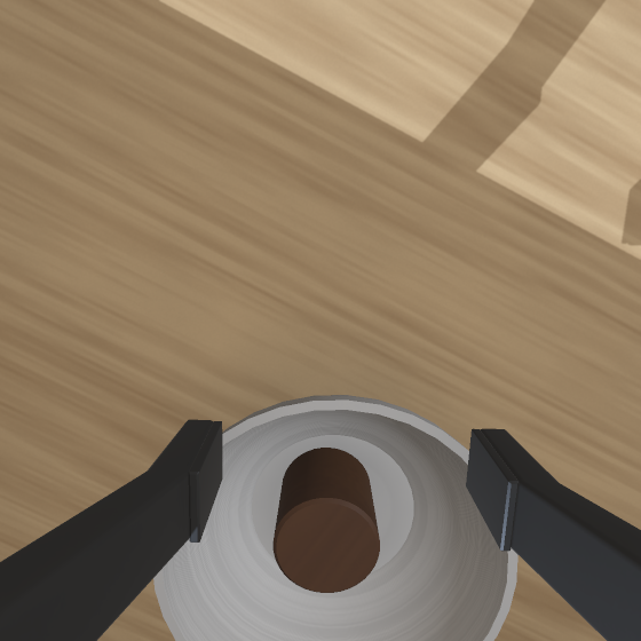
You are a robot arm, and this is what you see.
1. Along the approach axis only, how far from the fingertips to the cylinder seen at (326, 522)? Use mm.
8mm
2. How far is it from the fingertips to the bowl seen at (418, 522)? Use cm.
7.1cm
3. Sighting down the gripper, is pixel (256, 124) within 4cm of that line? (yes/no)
no
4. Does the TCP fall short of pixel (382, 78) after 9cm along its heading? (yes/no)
no
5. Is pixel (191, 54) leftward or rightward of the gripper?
left
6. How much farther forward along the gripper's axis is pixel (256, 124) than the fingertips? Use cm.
4.8cm
